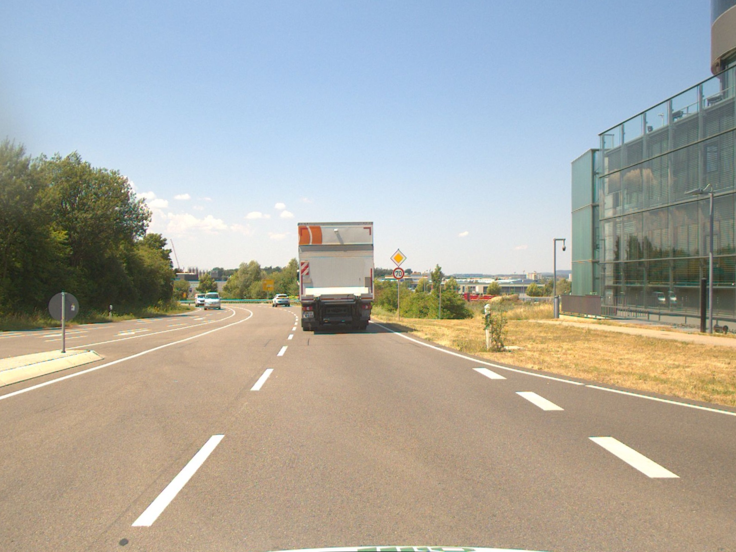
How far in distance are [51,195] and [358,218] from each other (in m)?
28.7

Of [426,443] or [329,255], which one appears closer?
[426,443]

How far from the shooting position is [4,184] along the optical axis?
144ft

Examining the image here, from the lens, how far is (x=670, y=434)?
24.3 ft

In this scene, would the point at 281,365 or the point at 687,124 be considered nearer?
the point at 281,365

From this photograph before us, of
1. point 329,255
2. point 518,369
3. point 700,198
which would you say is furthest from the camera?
point 700,198

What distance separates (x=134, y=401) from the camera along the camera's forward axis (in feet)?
31.2

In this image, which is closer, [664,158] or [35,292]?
[664,158]

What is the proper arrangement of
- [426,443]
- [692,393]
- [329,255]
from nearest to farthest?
[426,443] → [692,393] → [329,255]

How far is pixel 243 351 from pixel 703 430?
11685 mm

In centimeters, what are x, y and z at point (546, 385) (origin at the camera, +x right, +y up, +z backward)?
(260, -151, -1079)

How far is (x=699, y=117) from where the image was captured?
2917 centimetres

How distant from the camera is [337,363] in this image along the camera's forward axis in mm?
14032

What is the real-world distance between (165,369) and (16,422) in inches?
206

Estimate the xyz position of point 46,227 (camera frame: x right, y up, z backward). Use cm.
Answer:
(-2012, 287, -4665)

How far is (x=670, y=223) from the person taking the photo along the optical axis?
103ft

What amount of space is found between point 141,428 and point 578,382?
653 cm

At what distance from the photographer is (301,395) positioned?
33.0 ft

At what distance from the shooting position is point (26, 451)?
6.71m

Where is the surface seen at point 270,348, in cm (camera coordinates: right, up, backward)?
(-241, -170, -1831)

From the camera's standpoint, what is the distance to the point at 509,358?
1477cm

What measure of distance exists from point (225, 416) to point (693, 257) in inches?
998

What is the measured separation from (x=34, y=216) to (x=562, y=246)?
3147cm
